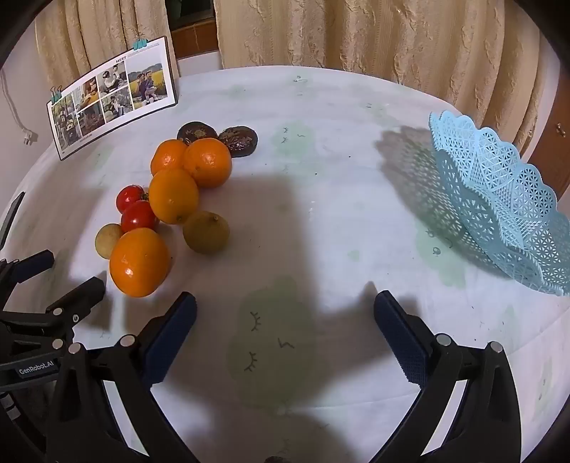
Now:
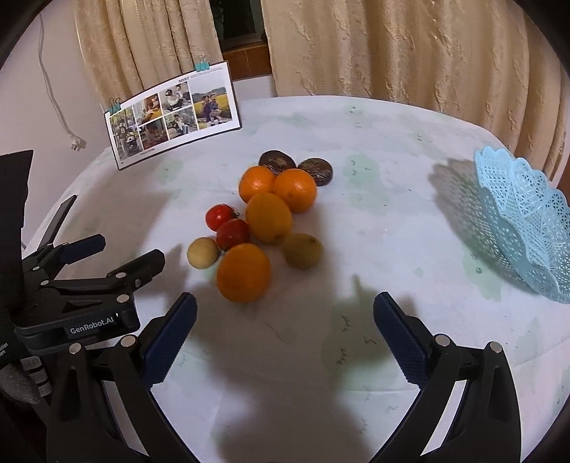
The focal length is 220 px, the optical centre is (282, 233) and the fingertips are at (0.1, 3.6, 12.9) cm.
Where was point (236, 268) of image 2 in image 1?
[123, 256]
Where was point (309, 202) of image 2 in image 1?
[220, 175]
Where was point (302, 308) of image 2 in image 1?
[205, 303]
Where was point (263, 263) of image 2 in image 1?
[157, 249]
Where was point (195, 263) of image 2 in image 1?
[102, 253]
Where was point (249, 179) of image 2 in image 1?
[160, 154]
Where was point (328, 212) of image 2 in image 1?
[246, 185]
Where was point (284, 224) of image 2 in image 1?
[187, 202]
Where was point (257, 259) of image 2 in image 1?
[146, 246]
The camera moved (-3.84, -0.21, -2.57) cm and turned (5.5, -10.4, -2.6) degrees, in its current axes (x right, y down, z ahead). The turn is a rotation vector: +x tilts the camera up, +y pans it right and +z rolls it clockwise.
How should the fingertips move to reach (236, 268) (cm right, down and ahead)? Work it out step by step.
Same point in image 1: (123, 256)
Lens distortion: too large to triangulate
Estimated depth ≈ 13.3 cm
Right of the camera = (x − centre x) × depth / focal length = (236 − 282) × 13.3 / 220 = -2.8 cm
Down from the camera = (y − centre y) × depth / focal length = (268 − 233) × 13.3 / 220 = 2.1 cm
Offset = (right, down, depth) − fingertips = (-2.8, 2.1, 13.3) − (0.1, 3.6, 12.9) = (-2.9, -1.5, 0.4) cm
Between the fingers? maybe
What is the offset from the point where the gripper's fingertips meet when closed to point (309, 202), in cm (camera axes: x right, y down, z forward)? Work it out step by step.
Same point in image 1: (220, 175)
Lens distortion: small
With the camera's turn undone = (220, 175) rotated by (-5.5, 10.4, 2.6) degrees = (264, 197)
Parallax in x = 264 − 309 = -45 px
Pixels from centre = 264 − 282 = -18 px
Depth = (focal length × move right − pixels from centre × move ahead) / parallax = (220 × (-3.84) − (-18) × (-2.57)) / (-45) = (-844.8 − 46.26) / (-45) = -891.06 / (-45) = 19.8 cm
Right of the camera = (x − centre x) × depth / focal length = (309 − 282) × 19.8 / 220 = 2.4 cm
Down from the camera = (y − centre y) × depth / focal length = (202 − 233) × 19.8 / 220 = -2.8 cm
Offset = (right, down, depth) − fingertips = (2.4, -2.8, 19.8) − (0.1, 3.6, 12.9) = (2.3, -6.4, 6.9) cm
Between the fingers? no
